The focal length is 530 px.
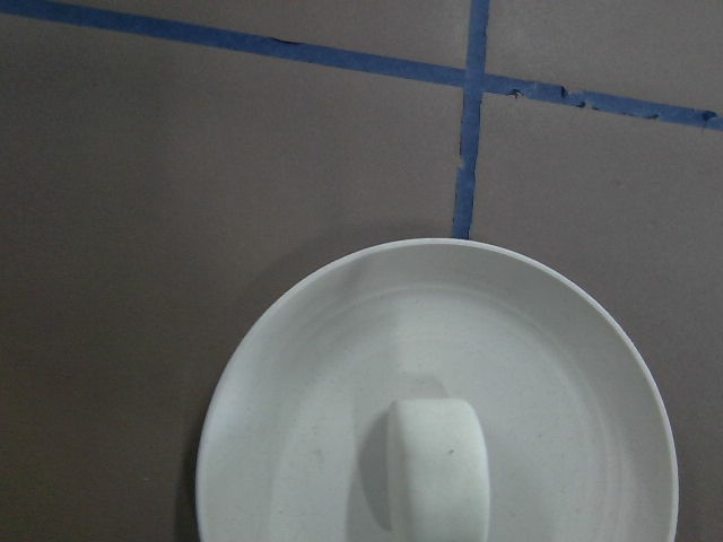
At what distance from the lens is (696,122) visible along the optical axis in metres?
0.283

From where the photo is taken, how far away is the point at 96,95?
0.816 feet

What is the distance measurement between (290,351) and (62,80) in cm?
16.9

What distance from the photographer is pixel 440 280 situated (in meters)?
0.241

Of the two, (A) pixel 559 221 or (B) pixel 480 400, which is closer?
(B) pixel 480 400

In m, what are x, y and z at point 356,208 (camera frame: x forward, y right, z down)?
(0.255, -0.003, -0.032)

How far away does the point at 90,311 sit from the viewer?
9.22 inches

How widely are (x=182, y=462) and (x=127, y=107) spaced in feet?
0.544

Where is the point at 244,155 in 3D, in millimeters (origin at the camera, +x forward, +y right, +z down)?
(253, -56, -57)

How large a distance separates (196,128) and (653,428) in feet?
0.820

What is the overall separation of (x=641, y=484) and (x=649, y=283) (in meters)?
0.097

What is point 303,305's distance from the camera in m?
0.222

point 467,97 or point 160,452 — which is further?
point 467,97

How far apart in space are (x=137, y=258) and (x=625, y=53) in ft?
0.897

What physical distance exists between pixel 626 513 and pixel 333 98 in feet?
0.777

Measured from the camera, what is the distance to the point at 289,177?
25.3 centimetres

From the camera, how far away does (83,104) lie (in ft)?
0.812

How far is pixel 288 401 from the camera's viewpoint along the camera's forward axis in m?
0.229

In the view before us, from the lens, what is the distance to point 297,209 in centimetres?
25.1

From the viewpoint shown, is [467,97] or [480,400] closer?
[480,400]

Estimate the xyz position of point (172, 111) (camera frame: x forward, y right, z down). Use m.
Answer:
(0.252, -0.091, -0.078)
